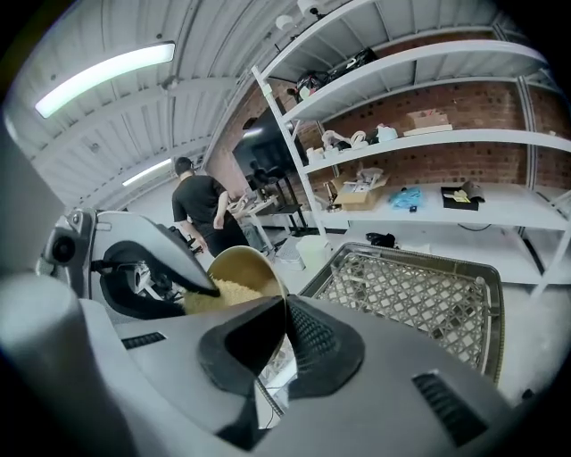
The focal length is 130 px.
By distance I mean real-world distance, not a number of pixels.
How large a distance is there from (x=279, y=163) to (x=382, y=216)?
1060 millimetres

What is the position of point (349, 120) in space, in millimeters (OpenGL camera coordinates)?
(590, 1017, -1004)

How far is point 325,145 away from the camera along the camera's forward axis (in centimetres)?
94.4

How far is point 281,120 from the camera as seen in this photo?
2.713ft

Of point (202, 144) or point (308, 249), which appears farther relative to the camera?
point (202, 144)

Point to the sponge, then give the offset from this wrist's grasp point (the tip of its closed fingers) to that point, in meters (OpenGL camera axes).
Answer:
[200,303], offset (-0.054, -0.001, 0.027)

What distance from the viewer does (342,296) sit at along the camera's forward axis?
1.274ft

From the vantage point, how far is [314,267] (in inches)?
50.27

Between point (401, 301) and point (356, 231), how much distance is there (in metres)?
1.222

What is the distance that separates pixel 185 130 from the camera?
82.25 inches

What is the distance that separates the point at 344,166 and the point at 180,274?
5.248 ft

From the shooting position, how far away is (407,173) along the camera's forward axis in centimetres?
92.1

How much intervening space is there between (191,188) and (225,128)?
218.2 cm

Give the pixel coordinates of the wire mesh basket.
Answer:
(419,285)

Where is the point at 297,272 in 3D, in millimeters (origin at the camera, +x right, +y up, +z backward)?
(123, -500, -1488)

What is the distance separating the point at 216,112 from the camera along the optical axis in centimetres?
206.1

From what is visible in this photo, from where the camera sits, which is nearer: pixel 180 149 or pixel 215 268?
pixel 215 268

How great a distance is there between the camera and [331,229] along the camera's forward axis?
186.8cm
